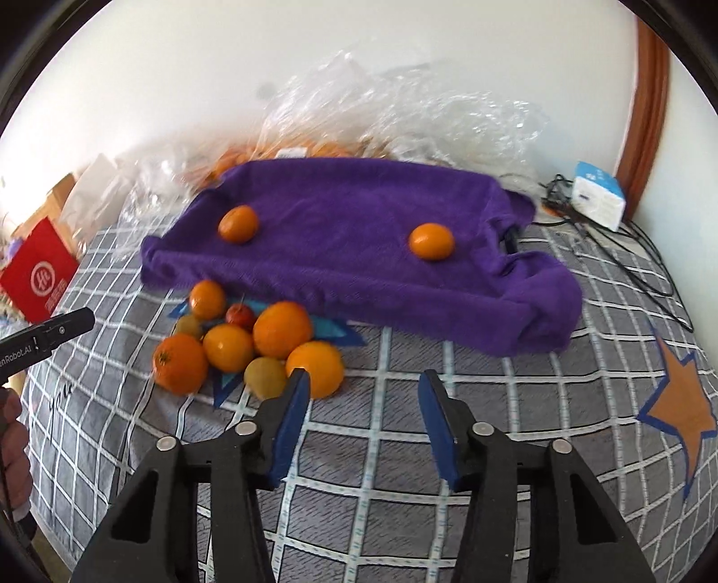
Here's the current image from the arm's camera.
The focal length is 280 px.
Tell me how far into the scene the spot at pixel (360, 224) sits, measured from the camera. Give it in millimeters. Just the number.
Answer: 265
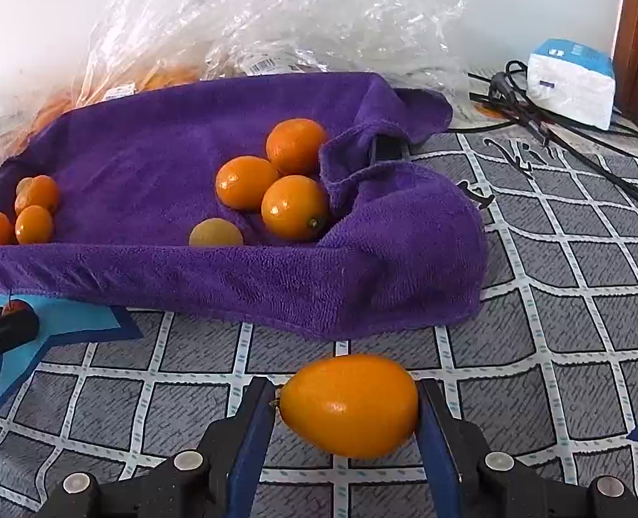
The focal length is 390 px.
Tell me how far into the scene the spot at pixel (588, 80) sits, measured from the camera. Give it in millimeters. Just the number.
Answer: 260
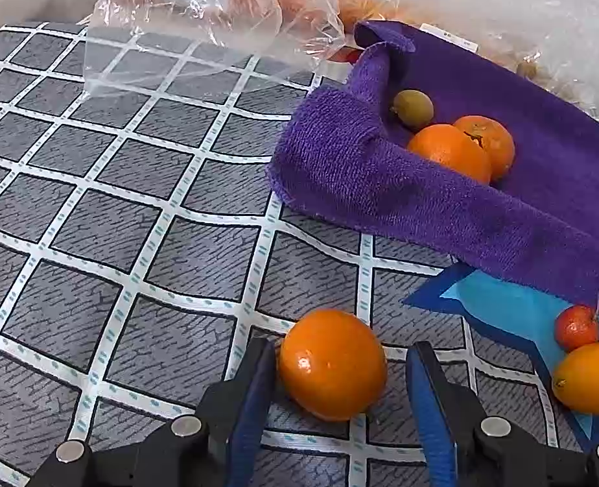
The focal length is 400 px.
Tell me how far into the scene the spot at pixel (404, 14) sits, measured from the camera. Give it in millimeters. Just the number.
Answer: 322
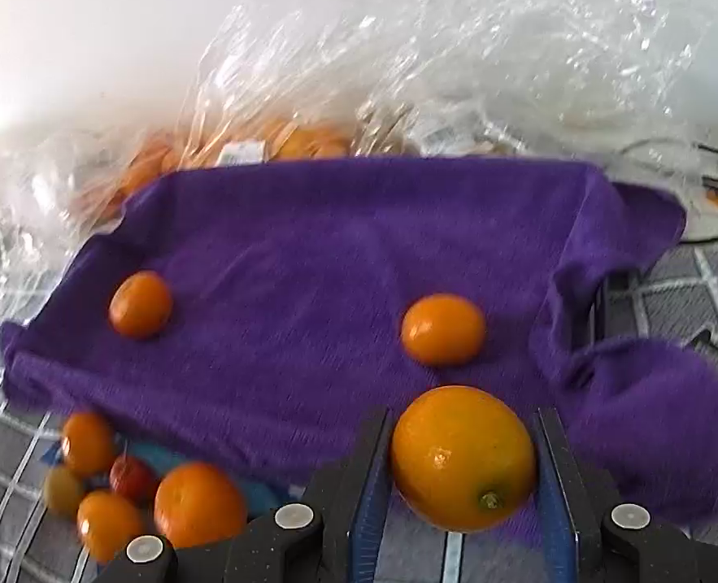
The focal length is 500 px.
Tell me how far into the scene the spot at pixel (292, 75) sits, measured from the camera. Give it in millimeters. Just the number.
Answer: 410
